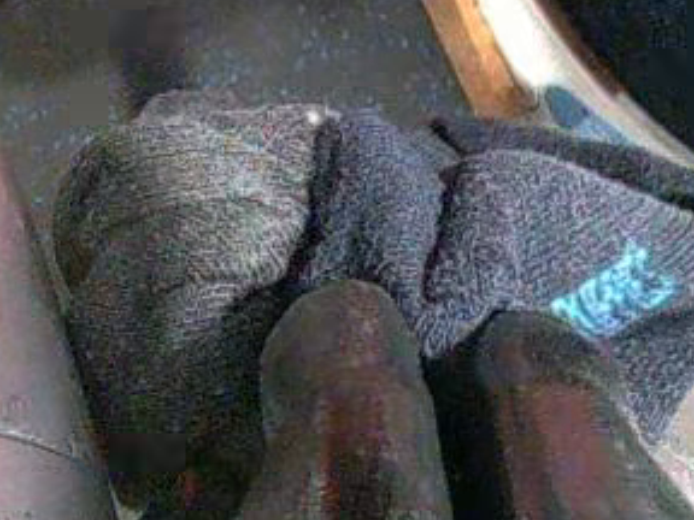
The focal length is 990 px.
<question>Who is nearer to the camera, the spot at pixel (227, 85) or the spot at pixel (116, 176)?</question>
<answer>the spot at pixel (116, 176)</answer>
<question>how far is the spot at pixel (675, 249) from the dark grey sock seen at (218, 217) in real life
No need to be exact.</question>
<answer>6 cm</answer>
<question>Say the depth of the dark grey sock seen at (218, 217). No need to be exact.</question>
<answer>11 cm</answer>
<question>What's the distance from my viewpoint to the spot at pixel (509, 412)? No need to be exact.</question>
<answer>7 cm</answer>
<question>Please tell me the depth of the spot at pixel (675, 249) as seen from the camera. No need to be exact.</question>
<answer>12 cm</answer>
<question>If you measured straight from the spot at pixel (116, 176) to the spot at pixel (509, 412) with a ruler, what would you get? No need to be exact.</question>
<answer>6 cm</answer>
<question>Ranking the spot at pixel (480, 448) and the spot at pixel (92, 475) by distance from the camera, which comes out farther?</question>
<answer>the spot at pixel (92, 475)</answer>
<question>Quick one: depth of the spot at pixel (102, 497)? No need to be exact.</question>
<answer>10 cm</answer>
